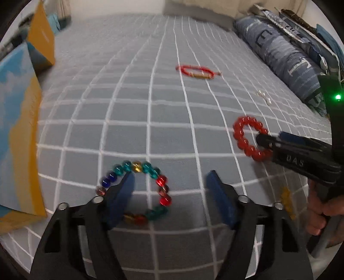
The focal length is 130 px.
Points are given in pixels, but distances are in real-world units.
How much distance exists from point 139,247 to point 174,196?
0.06 meters

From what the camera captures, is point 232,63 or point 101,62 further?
point 232,63

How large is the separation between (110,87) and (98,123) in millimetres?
72

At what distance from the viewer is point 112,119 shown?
0.463ft

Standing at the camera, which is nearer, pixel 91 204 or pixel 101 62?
pixel 91 204

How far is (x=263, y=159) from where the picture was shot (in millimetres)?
145

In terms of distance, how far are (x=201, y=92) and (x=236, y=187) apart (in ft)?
0.49

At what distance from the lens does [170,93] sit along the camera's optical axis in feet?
0.59

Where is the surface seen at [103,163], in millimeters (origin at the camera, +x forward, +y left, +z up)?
(116, 66, -22)

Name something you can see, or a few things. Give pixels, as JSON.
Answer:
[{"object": "multicolour bracelet", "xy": [134, 192]}]

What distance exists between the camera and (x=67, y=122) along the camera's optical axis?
0.13 metres

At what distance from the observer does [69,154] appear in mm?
111

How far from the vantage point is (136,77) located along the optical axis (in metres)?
0.20

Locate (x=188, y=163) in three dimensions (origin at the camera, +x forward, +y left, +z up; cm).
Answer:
(13.0, -1.7, -2.2)

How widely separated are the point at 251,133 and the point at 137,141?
157 mm

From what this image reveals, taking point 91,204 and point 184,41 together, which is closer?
point 91,204

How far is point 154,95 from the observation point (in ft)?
0.56

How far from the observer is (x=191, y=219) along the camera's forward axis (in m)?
0.10
